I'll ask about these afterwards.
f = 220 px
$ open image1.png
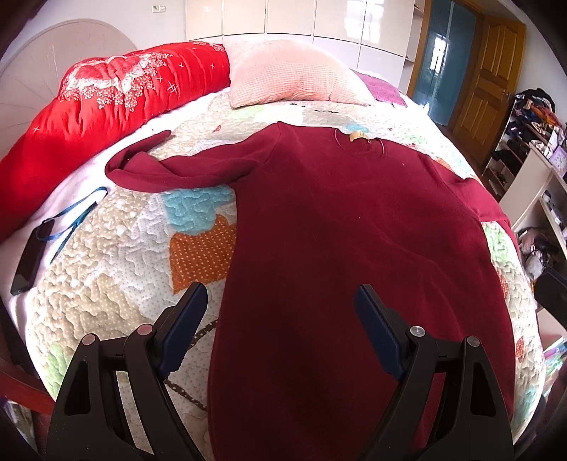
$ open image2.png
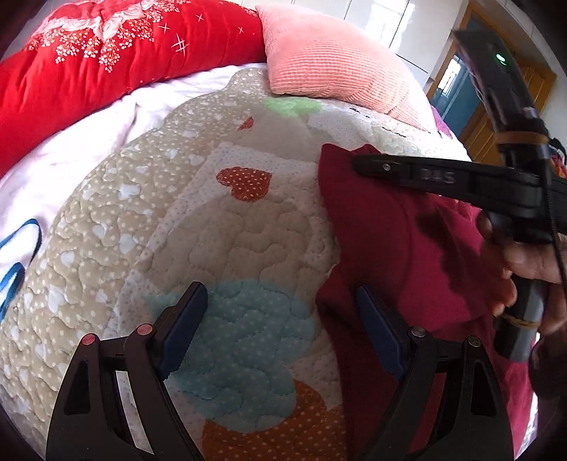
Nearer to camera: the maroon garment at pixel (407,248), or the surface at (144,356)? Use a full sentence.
Looking at the maroon garment at pixel (407,248) and the surface at (144,356), the camera sits closer to the surface at (144,356).
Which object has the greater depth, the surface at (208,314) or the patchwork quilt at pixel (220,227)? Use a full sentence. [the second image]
When the surface at (208,314) and the patchwork quilt at pixel (220,227) are compared by camera distance, the farther is the patchwork quilt at pixel (220,227).
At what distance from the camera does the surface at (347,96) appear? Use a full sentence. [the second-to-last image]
The picture puts the surface at (347,96) at a depth of 19.7 inches.
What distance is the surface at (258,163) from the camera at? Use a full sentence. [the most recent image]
Looking through the camera, the surface at (258,163) is about 7.5 inches away.
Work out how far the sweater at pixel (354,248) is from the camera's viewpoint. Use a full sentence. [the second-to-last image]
The sweater at pixel (354,248) lies at roughly 8.2 inches from the camera.
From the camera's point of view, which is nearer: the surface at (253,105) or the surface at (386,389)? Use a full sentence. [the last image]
Of the surface at (253,105) and the surface at (386,389), the one in front from the camera's view is the surface at (386,389).
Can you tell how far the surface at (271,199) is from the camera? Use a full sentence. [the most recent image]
The surface at (271,199) appears at a camera distance of 6.6 inches.
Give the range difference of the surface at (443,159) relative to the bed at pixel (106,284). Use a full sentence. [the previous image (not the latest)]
Along the optical axis, the surface at (443,159) is offset behind the bed at pixel (106,284) by 8.2 inches.
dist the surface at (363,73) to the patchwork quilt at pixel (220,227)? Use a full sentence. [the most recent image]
The distance from the surface at (363,73) to the patchwork quilt at pixel (220,227) is 13.5 inches.
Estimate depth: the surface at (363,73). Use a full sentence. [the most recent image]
The distance from the camera to the surface at (363,73) is 10.9 inches.
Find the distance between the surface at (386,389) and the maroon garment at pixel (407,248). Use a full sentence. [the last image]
Going straight from the surface at (386,389) to the maroon garment at pixel (407,248) covers 3.8 inches.
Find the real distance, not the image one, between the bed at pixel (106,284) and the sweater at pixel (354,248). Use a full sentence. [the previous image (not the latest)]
The sweater at pixel (354,248) lies at a distance from the bed at pixel (106,284) of about 10.3 inches.
